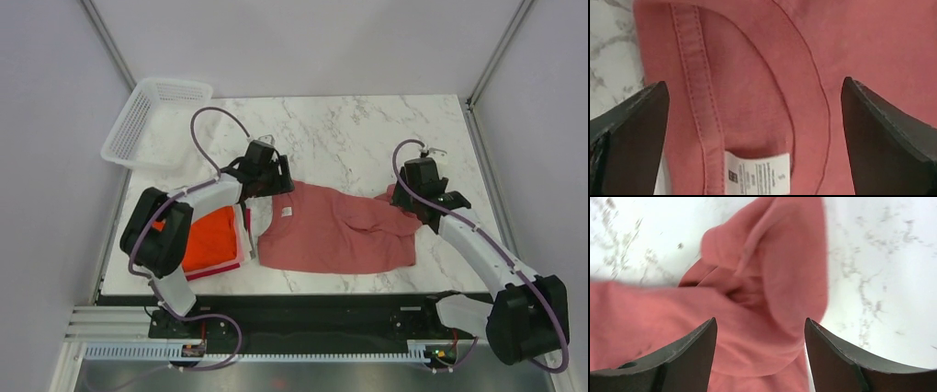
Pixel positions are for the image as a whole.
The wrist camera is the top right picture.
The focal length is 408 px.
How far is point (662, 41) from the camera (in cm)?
16.9
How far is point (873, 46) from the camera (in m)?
0.217
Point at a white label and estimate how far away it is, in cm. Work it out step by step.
Pixel: (758, 176)
Opposite edges: (724, 176), (790, 176)
Apparent span = 790 − 724 = 66 px
Real span ≈ 3.2 cm
Distance = focal length × real span ÷ apparent span = 408 × 3.2 ÷ 66 = 19.8 cm
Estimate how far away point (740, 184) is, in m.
0.198
